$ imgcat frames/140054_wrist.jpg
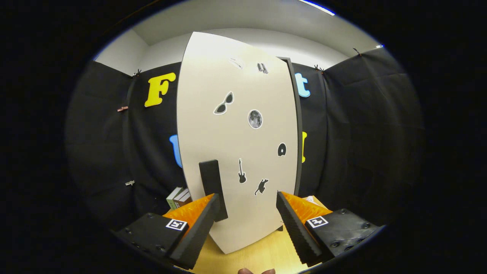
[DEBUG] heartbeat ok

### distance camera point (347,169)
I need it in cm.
69.7

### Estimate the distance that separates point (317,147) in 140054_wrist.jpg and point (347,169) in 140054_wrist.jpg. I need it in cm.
33.6

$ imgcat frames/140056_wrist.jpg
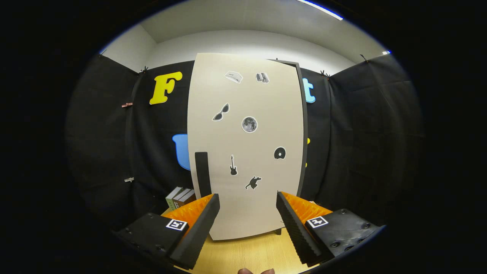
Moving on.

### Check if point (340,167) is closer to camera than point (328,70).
Yep.

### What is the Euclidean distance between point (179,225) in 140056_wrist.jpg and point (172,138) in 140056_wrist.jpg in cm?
89.3

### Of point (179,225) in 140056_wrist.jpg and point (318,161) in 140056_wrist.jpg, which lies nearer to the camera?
point (179,225) in 140056_wrist.jpg

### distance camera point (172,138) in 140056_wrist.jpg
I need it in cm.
79.7

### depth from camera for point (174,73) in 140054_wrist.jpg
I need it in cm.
66.8

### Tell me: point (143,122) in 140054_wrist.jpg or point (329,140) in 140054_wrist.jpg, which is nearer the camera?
point (143,122) in 140054_wrist.jpg

